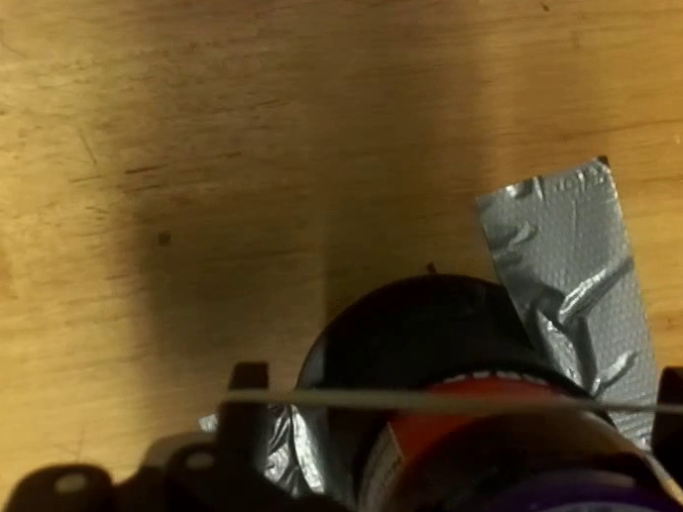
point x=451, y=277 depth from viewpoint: 25cm
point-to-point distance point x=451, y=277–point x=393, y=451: 9cm
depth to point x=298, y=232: 25cm
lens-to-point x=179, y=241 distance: 24cm
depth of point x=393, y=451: 17cm
